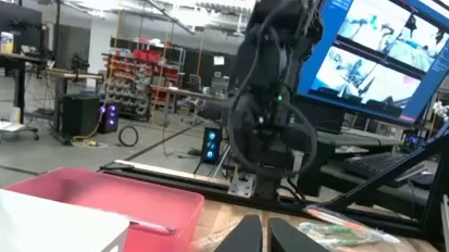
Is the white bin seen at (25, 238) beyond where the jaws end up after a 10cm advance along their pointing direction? yes
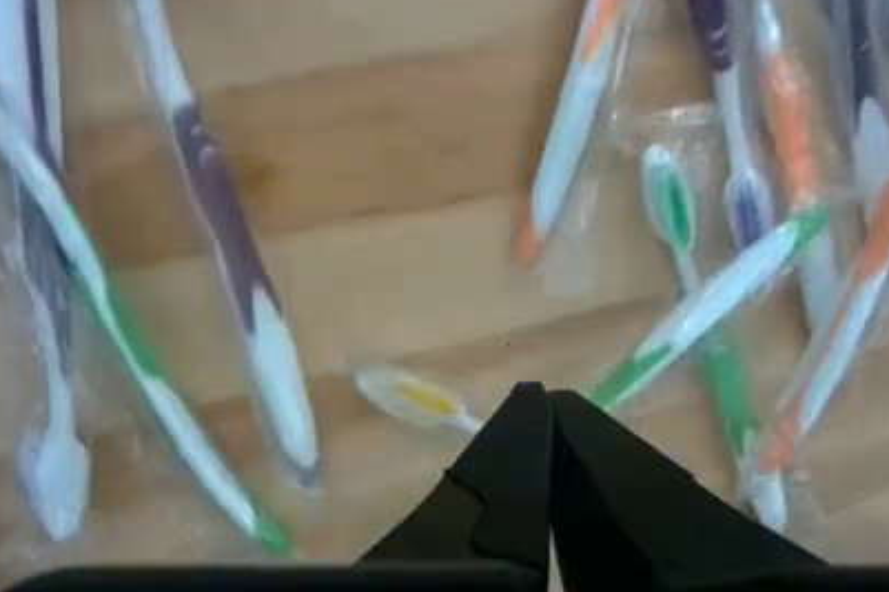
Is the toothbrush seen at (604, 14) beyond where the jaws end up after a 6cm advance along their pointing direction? yes
